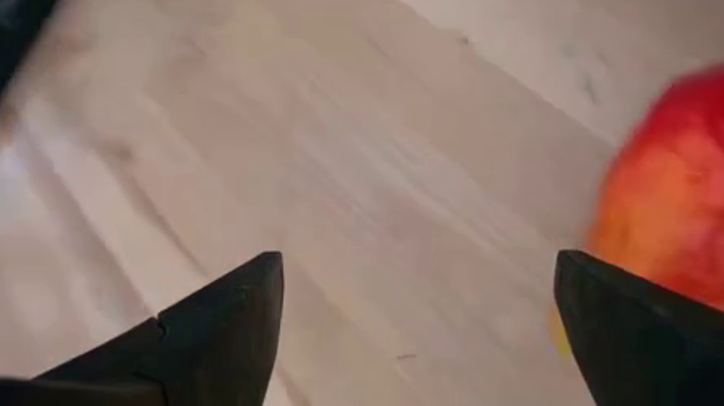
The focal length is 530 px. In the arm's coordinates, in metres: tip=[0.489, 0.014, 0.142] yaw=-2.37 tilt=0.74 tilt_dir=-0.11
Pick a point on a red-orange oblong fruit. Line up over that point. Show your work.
Red-orange oblong fruit: pixel (711, 165)
Going straight down, the gripper lands at: (553, 275)
Gap right in the image ≈ 0.059 m
Gap up in the image ≈ 0.033 m
Image right, in the arm's axes = (cos(yaw), sin(yaw)) = (cos(-2.37), sin(-2.37)) = (-0.717, -0.697)
Image up, in the arm's axes = (-sin(yaw), cos(yaw)) = (0.697, -0.717)
Move = gap right · image right + gap up · image up = 0.059 · (-0.717, -0.697) + 0.033 · (0.697, -0.717) = (-0.019, -0.065) m
Target = tip + move = (0.489, 0.014) + (-0.019, -0.065) = (0.470, -0.051) m
Length of the move = √((-0.019)² + (-0.065)²) = 0.068 m
Lined up before the move (within 0.02 m)? 0.068 ≥ 0.02, so no
